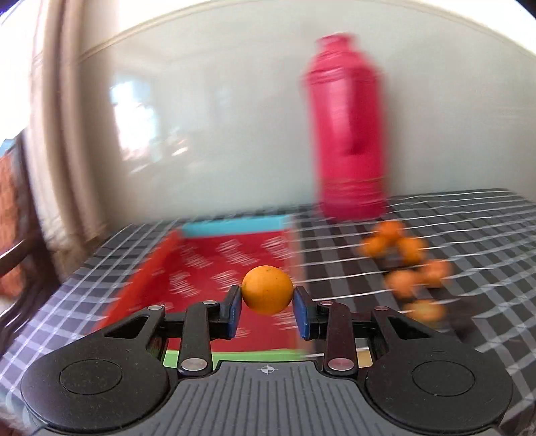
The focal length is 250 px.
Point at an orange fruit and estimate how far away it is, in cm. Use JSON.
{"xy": [267, 288], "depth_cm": 13.3}
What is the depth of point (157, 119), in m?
0.524
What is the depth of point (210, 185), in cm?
58.3
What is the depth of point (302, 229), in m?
0.442
